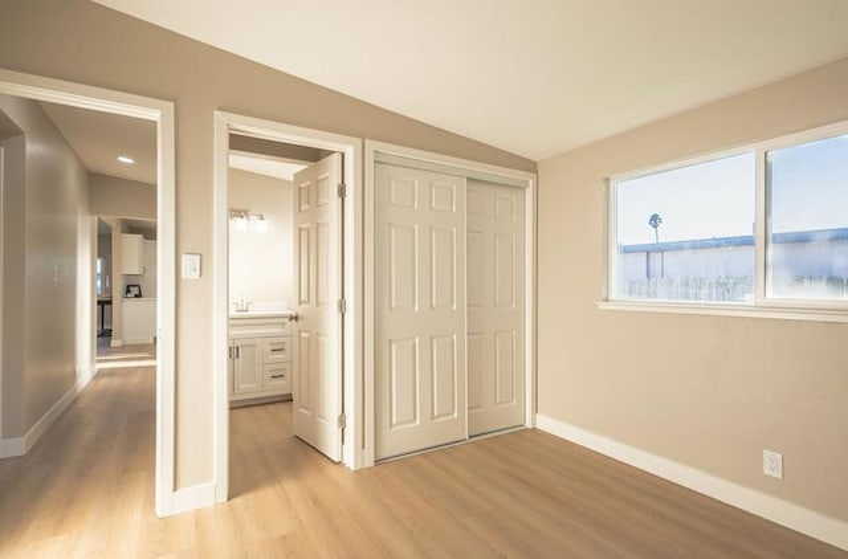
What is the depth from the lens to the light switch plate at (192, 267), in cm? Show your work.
Opposite edges: (191, 253), (191, 279)
Actual size across the line of sight ≈ 14.8 cm
Apparent size = 279 - 253 = 26 px
Focal length ≈ 430 px
Depth = focal length × actual size / apparent size = 430 × 14.8 / 26 = 244.8 cm
